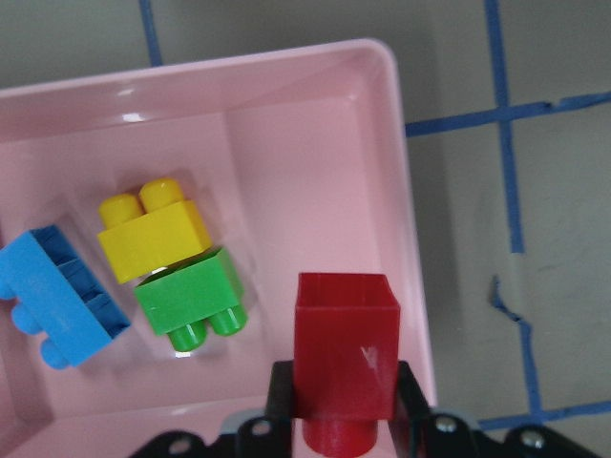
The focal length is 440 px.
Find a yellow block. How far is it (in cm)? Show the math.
Position in the image: (140, 242)
Opposite edges: (102, 246), (196, 209)
Span in the image = √((196 − 102)² + (246 − 209)²) = 101 px
True span ≈ 6.6 cm
Distance = focal length × true span / span in the image = 440 × 6.6 / 101 = 28.8 cm
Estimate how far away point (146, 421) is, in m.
0.34
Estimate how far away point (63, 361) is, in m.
0.32
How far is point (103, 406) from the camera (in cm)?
35.0
